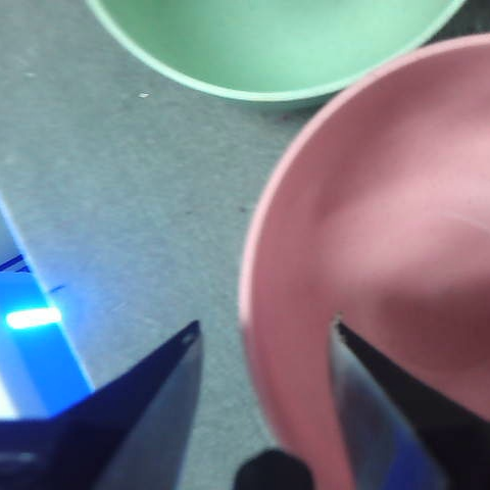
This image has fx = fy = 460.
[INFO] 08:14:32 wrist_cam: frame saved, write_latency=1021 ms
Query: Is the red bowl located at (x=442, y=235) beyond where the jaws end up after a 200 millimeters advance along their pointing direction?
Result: nope
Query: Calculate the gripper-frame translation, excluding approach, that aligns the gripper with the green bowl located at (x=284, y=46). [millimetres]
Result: 8 millimeters to the right, 80 millimeters up
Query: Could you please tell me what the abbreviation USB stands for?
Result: Universal Serial Bus
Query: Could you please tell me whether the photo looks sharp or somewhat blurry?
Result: The photo looks somewhat blurry, especially around the gripper in the foreground.
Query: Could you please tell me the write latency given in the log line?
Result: 1021 ms
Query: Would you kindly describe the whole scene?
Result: A pink bowl and a pale green bowl sit on a grey surface, both cut off by the edge of the view. The dark fingers of a gripper reach in from the bottom, with one over the pink bowl. At the left edge there is a bright blue area with a glowing white streak.
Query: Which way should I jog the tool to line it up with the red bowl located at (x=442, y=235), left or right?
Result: right
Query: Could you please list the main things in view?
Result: Pink bowl, pale green bowl, gripper fingers, grey surface, bright blue area
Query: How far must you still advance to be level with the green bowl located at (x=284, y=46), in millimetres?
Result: around 111 millimeters
